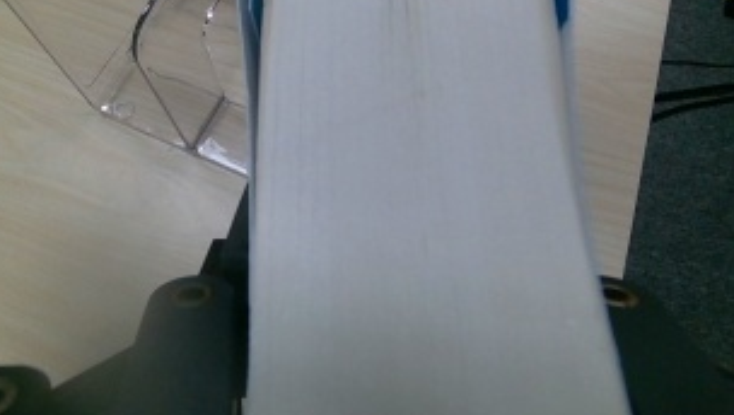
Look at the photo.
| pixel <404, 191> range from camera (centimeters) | 7.5 |
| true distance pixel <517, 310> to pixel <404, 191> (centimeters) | 2.2 |
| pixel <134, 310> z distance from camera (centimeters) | 31.0 |
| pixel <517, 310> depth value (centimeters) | 7.0 |
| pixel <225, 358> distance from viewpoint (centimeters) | 6.5 |
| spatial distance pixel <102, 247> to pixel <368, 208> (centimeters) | 30.0 |
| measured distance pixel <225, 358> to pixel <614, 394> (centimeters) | 4.7 |
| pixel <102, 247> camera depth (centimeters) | 32.1 |
